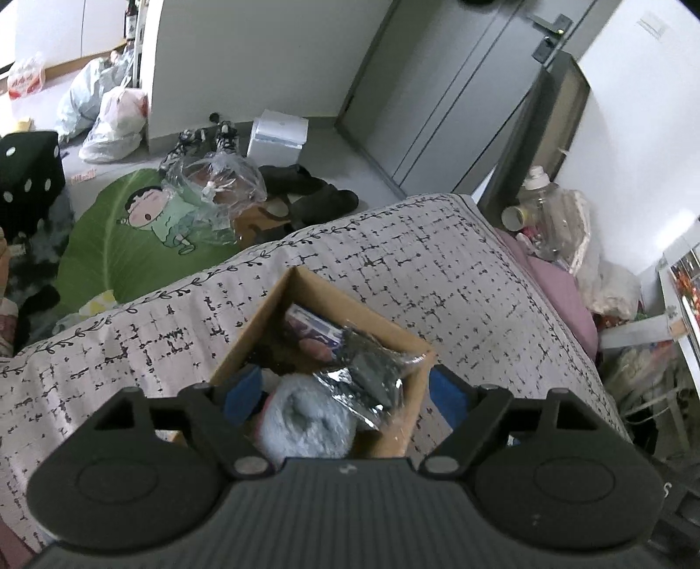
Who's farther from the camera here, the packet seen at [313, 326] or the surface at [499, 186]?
the surface at [499, 186]

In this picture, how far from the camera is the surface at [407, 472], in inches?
2.3 in

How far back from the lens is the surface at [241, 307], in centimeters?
34.1 cm

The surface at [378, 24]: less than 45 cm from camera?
no

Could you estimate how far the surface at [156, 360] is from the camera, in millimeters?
276 mm

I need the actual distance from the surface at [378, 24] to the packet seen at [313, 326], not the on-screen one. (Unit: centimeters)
142.0 cm

